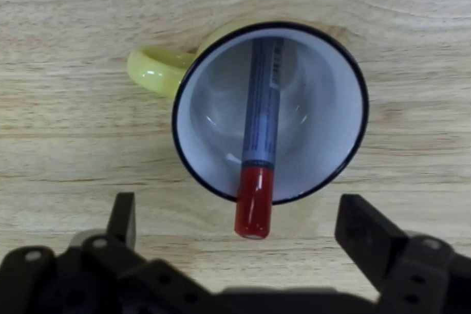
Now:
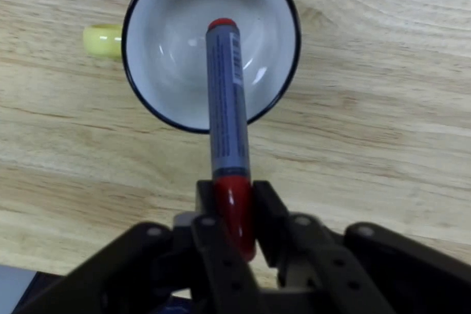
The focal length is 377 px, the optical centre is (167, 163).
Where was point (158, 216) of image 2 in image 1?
[205, 259]
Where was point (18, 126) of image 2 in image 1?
[49, 196]
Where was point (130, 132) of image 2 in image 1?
[162, 183]
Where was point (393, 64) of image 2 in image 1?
[436, 66]
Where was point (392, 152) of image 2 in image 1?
[449, 157]
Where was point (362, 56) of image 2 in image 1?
[399, 65]
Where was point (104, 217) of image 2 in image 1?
hidden
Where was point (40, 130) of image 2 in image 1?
[71, 197]
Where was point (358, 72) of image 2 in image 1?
[397, 81]
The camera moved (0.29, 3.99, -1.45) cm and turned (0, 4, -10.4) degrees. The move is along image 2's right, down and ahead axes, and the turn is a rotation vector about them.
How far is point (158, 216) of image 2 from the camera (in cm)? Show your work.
Match in image 1: (205, 259)
Lens distortion: small
Without the rotation = (205, 259) rotated by (0, -4, 10.4) degrees = (161, 262)
Parallax in y = 262 - 216 = 46 px
Pixels from centre = 262 - 163 = 99 px
Depth = (focal length × move down - pixels from centre × move ahead) / parallax = (377 × 3.99 - 99 × (-1.45)) / 46 = (1504.23 - (-143.55)) / 46 = 1647.78 / 46 = 35.8 cm
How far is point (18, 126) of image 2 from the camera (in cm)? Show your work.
Match in image 1: (49, 196)
Lens distortion: small
Without the rotation = (49, 196) rotated by (0, -4, 10.4) degrees = (15, 172)
Parallax in y = 172 - 126 = 46 px
Pixels from centre = 172 - 163 = 9 px
Depth = (focal length × move down - pixels from centre × move ahead) / parallax = (377 × 3.99 - 9 × (-1.45)) / 46 = (1504.23 - (-13.05)) / 46 = 1517.28 / 46 = 33.0 cm
